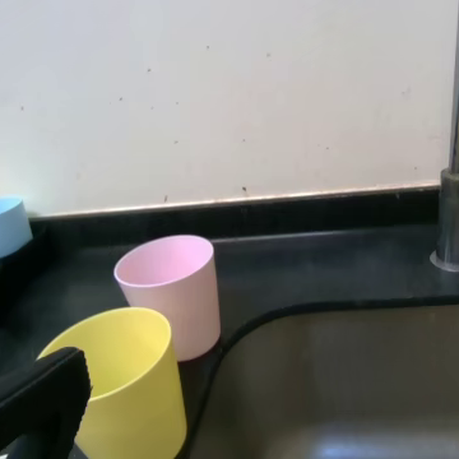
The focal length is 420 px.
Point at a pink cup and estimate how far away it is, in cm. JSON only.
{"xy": [166, 269], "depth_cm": 35.0}
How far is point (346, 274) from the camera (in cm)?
42.0
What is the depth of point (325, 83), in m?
0.46
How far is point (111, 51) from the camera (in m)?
0.46
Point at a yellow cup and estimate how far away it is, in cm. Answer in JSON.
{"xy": [134, 422], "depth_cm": 22.0}
